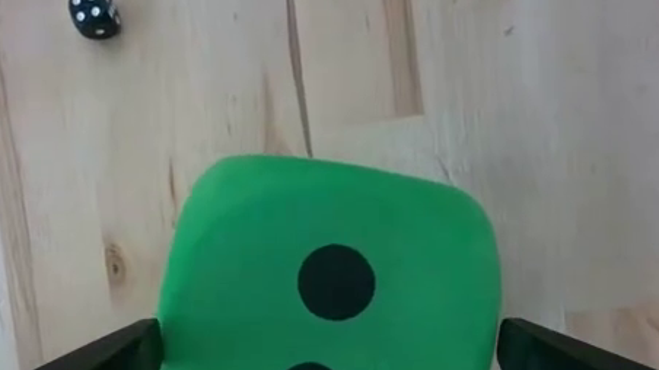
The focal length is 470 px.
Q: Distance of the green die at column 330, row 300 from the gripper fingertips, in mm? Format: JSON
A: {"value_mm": 9}
